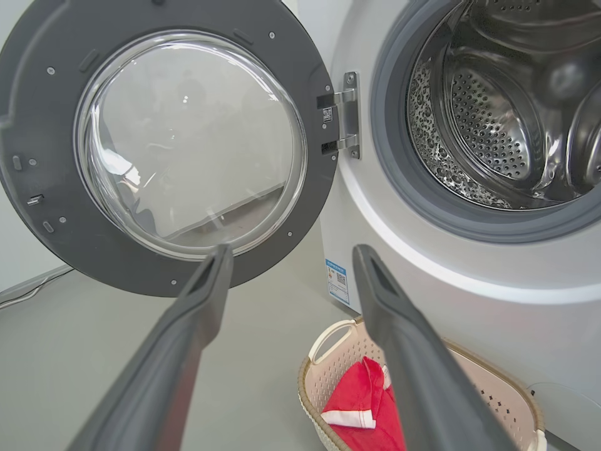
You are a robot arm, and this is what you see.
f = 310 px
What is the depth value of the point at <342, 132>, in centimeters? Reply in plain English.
Relative to the camera, the point at <342, 132> sits at a depth of 52.2 centimeters.
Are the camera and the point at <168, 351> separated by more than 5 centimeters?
Yes
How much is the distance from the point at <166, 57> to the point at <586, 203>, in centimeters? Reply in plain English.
Taking depth into account, the point at <166, 57> and the point at <586, 203> are 47.6 centimeters apart.
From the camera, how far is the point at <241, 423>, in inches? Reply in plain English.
Along the camera's viewing axis, the point at <241, 423> is 20.7 inches out.
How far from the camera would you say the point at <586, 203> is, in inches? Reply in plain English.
The distance between the lens and the point at <586, 203> is 13.2 inches.
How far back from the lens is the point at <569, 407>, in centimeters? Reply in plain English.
The range from the camera to the point at <569, 407> is 40.5 centimeters.
